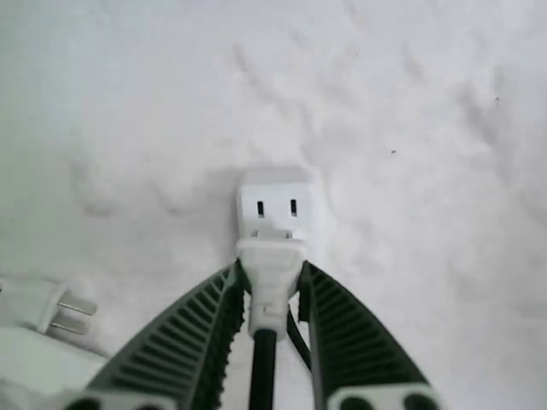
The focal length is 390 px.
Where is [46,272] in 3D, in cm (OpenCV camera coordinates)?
(-9.7, 3.2, 17.3)

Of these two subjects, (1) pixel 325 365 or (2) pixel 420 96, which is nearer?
(1) pixel 325 365

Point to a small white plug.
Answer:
(272, 257)

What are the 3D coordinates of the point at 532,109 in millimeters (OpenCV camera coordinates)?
(92, -32, 134)

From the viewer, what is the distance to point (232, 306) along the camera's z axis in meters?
0.12

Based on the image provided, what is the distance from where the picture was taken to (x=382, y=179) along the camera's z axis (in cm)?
14.7

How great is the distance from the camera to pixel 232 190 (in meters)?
0.16

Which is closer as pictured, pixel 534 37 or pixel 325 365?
pixel 325 365

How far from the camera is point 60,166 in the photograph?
156 millimetres

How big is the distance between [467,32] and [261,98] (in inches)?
2.79

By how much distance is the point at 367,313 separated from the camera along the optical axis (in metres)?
0.10

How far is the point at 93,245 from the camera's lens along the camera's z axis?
0.551ft

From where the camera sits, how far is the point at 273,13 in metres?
0.13

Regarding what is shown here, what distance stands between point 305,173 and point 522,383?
0.16m

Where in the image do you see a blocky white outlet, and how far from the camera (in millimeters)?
[275, 192], 142 millimeters

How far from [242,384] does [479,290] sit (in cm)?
12.0

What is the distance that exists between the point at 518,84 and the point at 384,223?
6.6 cm

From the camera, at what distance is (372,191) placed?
0.489ft

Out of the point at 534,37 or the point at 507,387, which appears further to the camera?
the point at 507,387
